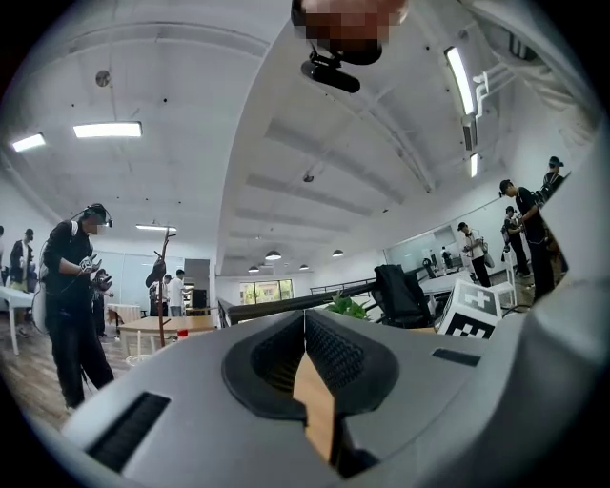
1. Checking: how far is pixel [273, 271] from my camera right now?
Around 6.83m.
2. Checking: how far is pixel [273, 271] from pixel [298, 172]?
Best guess: 4.95m.
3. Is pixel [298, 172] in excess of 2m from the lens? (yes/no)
Yes.
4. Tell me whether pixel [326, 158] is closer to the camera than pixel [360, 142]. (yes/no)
No.
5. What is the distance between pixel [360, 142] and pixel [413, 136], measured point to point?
That's roughly 1.11m.
